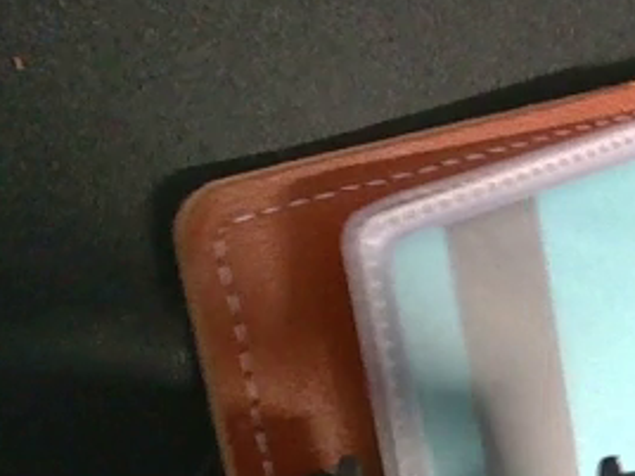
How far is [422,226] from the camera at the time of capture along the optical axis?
93mm

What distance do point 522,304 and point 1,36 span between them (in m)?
0.057

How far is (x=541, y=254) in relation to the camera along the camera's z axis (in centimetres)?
10.0

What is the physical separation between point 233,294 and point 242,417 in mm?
12

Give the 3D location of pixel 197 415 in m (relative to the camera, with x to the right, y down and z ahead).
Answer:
(-0.011, 0.017, 0.094)

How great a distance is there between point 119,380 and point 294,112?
0.100 feet

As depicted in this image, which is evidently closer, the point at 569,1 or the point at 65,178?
the point at 65,178

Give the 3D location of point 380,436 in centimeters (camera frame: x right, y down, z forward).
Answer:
(0.7, 2.0, 9.5)

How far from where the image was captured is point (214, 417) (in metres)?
0.092

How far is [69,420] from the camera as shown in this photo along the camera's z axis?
0.089 metres

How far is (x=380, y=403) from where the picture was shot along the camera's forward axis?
0.094 m

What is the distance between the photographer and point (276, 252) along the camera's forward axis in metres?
0.091

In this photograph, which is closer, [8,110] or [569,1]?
[8,110]

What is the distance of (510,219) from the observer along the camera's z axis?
0.319 feet

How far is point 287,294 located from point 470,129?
0.088 feet

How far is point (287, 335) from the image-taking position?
0.093 metres

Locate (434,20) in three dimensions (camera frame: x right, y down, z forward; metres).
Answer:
(0.013, -0.024, 0.100)

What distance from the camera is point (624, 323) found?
0.348ft

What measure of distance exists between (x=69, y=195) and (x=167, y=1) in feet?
0.064
